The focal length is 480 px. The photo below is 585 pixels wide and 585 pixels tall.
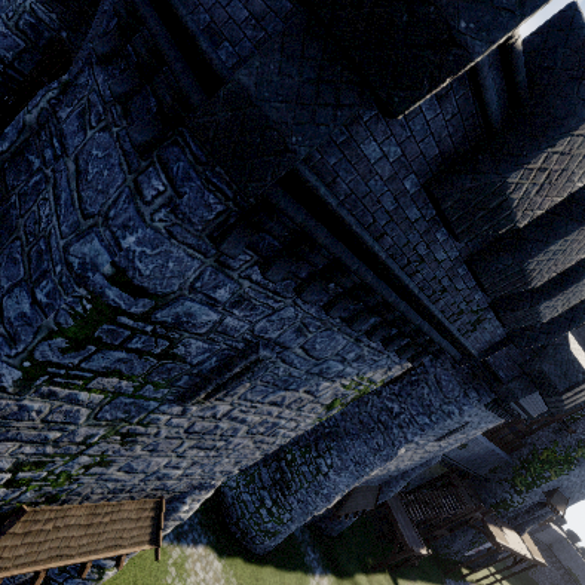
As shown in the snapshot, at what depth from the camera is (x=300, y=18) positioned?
12.0ft

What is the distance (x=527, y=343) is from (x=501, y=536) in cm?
3676

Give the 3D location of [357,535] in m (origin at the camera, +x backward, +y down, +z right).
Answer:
(-34.28, 16.56, 4.13)

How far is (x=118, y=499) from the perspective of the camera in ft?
37.9

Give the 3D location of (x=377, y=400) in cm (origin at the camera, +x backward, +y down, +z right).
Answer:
(-2349, 503, 385)

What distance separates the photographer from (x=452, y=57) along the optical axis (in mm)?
3507

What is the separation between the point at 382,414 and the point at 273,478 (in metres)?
6.29

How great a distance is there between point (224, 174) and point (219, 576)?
21.5 metres

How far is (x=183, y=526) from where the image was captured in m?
21.1

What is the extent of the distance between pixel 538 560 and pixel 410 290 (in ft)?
172

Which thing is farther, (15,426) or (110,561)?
(110,561)

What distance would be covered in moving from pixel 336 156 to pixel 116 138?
110 inches

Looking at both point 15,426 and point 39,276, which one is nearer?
point 39,276

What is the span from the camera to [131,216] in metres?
4.95

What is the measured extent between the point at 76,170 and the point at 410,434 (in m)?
20.1

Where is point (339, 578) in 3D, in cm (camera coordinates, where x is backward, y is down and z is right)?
(-2918, 1663, 248)

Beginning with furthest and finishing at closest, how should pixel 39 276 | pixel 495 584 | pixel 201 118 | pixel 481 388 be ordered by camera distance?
1. pixel 495 584
2. pixel 481 388
3. pixel 39 276
4. pixel 201 118

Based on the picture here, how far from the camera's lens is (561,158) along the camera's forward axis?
5.23 meters

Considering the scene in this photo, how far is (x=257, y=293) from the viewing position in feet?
22.0

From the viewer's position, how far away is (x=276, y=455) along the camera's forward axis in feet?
82.0

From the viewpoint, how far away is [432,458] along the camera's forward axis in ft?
99.4

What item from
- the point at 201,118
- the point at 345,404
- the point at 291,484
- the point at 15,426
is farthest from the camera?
the point at 291,484

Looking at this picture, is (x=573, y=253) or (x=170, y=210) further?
(x=573, y=253)
